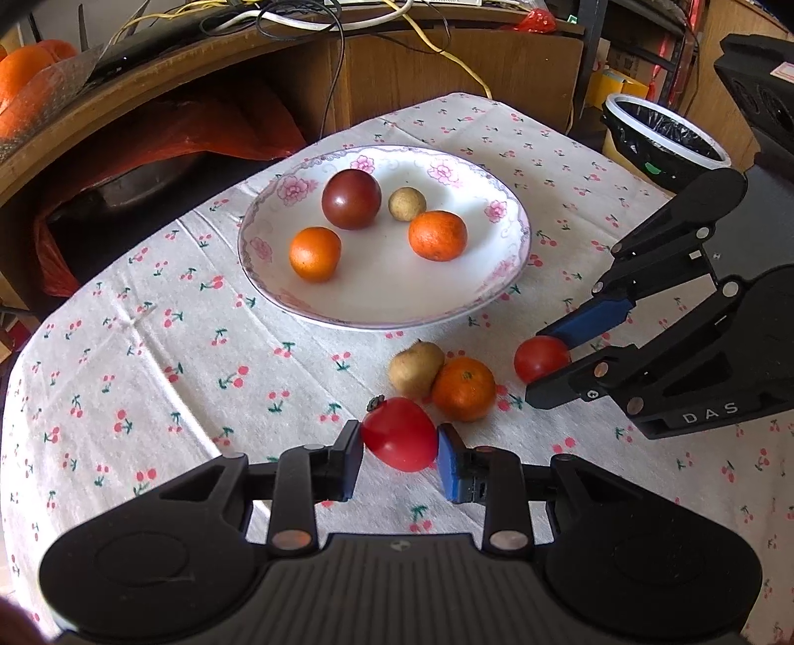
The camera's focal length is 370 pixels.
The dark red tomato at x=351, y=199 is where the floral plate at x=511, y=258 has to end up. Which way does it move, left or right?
left
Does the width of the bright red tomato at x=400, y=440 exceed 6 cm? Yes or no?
No.
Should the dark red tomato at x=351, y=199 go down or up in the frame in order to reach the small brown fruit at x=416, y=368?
down
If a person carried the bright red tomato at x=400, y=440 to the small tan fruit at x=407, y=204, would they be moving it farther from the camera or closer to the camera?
farther
